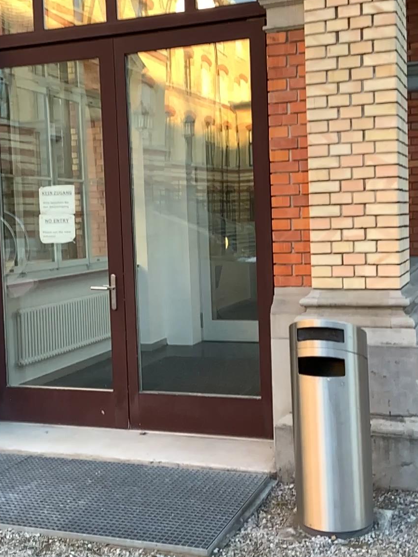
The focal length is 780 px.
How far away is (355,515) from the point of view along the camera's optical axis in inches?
149

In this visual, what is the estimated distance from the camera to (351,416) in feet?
12.3

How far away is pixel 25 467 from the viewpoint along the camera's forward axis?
4837 mm

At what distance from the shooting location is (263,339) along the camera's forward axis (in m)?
4.87

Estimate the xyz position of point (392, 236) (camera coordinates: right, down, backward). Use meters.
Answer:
(1.03, -0.24, -4.37)

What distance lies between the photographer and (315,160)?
4.52 metres

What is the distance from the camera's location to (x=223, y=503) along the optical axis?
409cm

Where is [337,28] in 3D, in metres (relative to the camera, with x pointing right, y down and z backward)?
(0.73, -1.43, -4.38)

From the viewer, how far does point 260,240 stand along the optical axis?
485cm

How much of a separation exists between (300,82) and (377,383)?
180 centimetres

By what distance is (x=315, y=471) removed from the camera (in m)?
3.75

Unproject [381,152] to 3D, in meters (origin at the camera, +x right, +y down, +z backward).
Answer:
(0.97, -0.71, -4.36)

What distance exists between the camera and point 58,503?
13.8ft
